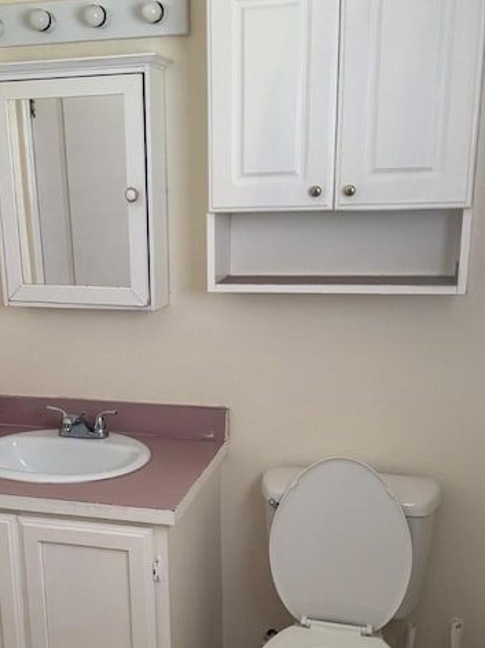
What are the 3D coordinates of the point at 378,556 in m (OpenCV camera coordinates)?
(0.34, 0.58, 1.97)

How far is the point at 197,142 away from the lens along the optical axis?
215cm

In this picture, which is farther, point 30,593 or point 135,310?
point 135,310

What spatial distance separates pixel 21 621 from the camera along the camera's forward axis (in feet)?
6.23

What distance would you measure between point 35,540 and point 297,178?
42.1 inches

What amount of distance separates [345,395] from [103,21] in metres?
1.16

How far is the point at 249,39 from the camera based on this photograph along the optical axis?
1895mm

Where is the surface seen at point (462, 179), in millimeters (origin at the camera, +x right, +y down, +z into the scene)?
(481, -313, 1849)

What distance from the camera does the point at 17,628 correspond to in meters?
1.90

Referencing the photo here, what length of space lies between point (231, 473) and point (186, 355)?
37cm

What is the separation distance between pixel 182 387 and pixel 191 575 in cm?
54

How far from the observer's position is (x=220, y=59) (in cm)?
191

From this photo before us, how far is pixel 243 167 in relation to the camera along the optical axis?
6.40 ft

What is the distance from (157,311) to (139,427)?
0.35 metres

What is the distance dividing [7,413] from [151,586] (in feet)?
2.78

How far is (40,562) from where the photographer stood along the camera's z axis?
1.86m

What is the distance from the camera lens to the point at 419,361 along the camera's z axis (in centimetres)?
211

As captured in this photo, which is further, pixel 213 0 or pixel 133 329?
pixel 133 329

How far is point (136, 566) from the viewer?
5.91ft

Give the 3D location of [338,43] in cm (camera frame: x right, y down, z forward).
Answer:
(21, -62, 186)
